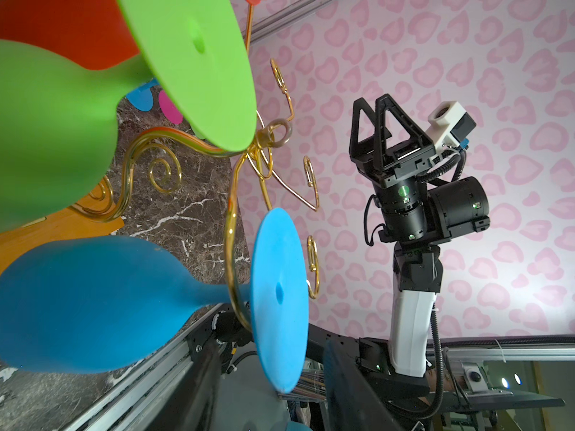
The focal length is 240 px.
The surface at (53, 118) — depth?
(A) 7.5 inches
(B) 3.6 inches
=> B
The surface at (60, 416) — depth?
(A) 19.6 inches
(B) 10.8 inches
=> B
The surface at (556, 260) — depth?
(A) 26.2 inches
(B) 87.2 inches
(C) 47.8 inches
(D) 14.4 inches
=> A
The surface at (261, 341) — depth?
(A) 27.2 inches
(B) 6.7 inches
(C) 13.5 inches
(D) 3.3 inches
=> D
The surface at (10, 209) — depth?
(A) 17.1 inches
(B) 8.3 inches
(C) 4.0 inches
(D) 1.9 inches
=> C
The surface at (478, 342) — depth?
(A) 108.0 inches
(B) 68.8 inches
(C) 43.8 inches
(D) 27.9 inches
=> D
